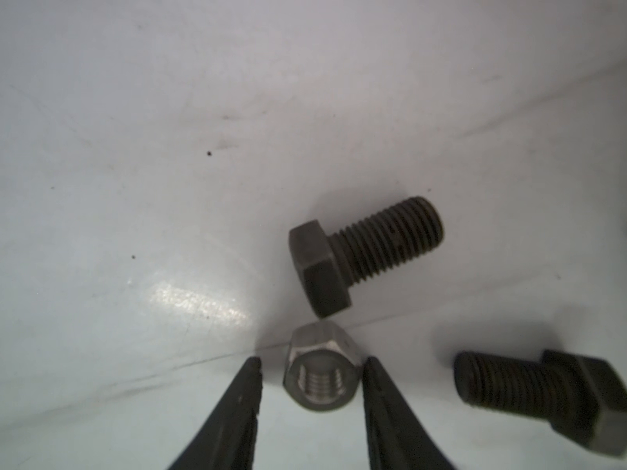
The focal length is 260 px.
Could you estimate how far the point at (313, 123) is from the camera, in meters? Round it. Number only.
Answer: 0.08
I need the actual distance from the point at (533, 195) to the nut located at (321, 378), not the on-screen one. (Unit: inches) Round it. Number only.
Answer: 3
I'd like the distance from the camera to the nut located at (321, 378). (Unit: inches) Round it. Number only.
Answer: 4
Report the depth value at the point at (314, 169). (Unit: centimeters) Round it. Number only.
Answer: 8
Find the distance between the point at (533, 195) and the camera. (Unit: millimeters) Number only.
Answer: 83
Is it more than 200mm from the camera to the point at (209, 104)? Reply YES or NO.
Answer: NO
